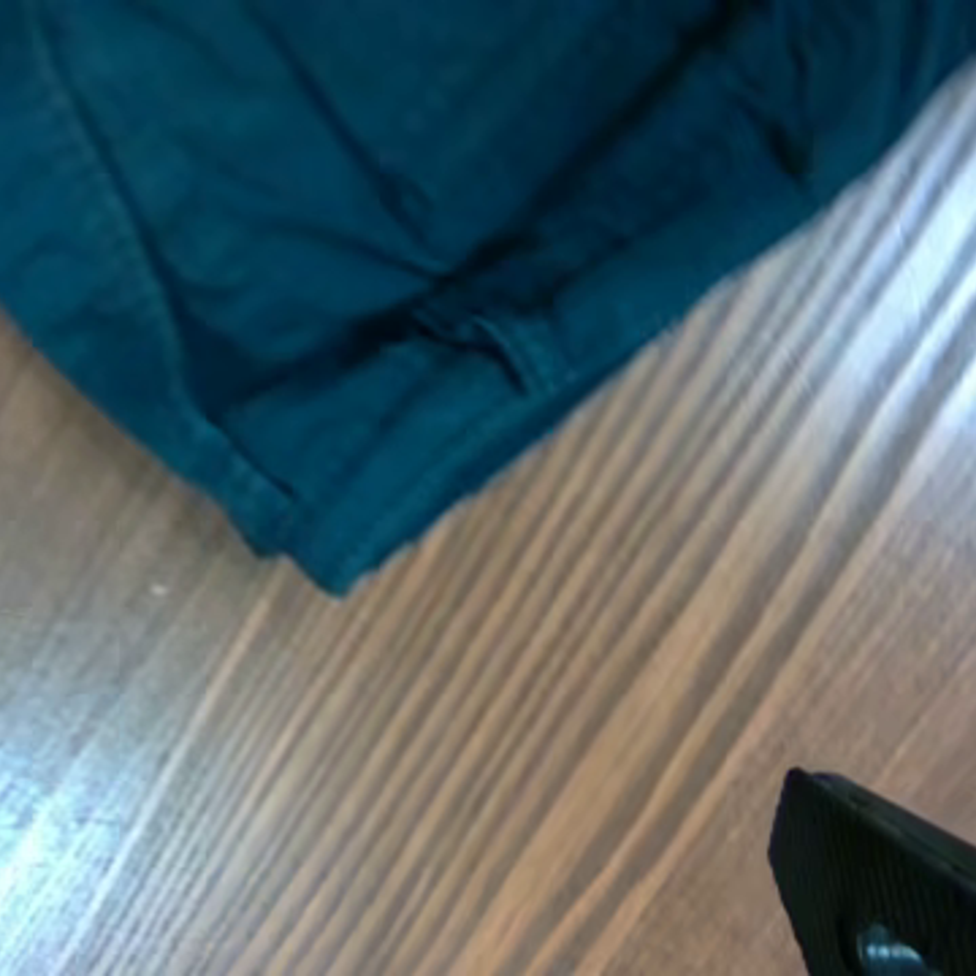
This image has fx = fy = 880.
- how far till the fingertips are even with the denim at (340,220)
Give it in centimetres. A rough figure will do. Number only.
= 16
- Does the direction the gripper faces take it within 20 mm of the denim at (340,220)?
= no
